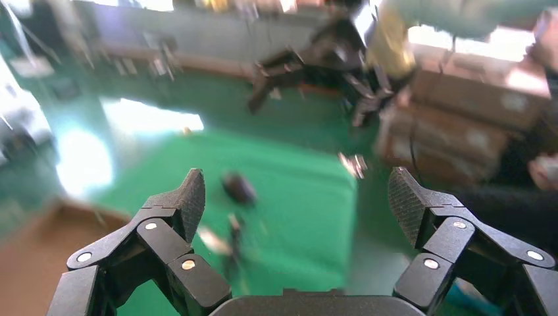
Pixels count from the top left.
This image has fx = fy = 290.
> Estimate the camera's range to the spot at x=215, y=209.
48 cm.
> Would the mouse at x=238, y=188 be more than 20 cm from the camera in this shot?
Yep.
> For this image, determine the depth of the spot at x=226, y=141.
59 cm.
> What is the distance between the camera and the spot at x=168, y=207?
12 cm.
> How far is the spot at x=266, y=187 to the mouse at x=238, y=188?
5 cm.
